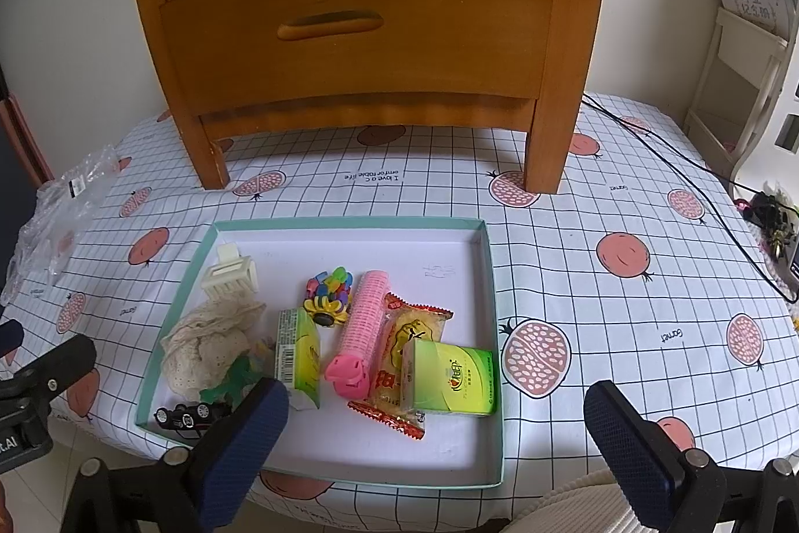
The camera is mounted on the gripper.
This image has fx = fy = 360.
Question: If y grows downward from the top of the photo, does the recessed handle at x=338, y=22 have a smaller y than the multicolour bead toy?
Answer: Yes

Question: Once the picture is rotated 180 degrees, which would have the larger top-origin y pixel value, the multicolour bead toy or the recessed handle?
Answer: The recessed handle

